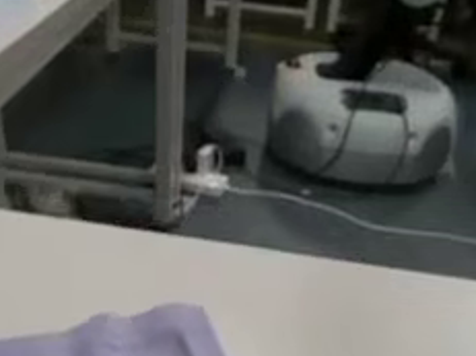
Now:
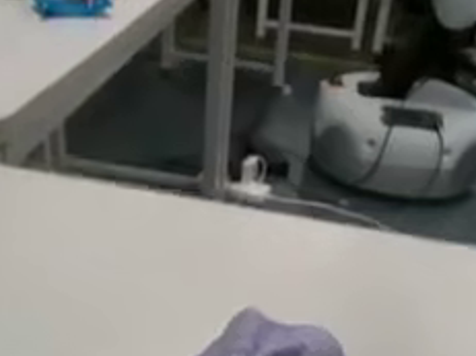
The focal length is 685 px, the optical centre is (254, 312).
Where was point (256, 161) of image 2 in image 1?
[212, 151]
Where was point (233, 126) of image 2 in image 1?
[187, 114]
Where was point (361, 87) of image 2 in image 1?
[319, 69]
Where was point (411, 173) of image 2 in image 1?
[375, 159]
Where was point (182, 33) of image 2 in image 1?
[126, 14]
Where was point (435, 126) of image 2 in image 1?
[399, 109]
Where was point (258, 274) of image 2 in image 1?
[250, 345]
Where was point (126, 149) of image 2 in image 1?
[71, 140]
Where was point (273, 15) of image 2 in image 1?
out of view
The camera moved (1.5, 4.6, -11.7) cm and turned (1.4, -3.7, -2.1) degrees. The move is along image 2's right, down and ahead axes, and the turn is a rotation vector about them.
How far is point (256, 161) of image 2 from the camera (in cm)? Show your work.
Same point in image 1: (212, 151)
Lens distortion: small
With the camera's turn undone = (212, 151) rotated by (-1.4, 3.7, 2.1) degrees = (262, 168)
Parallax in y = 168 - 161 = 7 px, too small to triangulate
Estimated depth ≈ 214.5 cm
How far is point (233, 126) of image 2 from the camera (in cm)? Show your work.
Same point in image 1: (187, 114)
Lens distortion: small
With the camera's turn undone = (187, 114) rotated by (-1.4, 3.7, 2.1) degrees = (239, 131)
Parallax in x = 239 - 233 = 6 px, too small to triangulate
Estimated depth ≈ 255.0 cm
